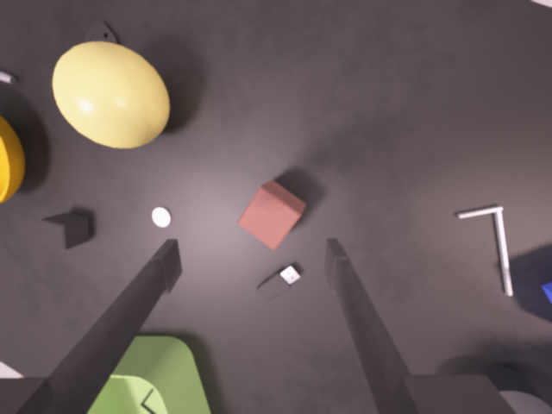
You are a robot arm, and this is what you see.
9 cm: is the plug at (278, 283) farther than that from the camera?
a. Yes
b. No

a

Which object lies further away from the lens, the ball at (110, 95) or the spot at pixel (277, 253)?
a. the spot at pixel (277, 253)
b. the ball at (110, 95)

a

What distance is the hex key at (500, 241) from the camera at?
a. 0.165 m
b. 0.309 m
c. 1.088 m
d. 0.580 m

a

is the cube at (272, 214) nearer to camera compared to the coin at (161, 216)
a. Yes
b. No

a

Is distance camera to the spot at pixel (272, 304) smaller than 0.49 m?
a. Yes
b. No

a

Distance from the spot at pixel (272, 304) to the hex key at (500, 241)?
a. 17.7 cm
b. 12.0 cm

a

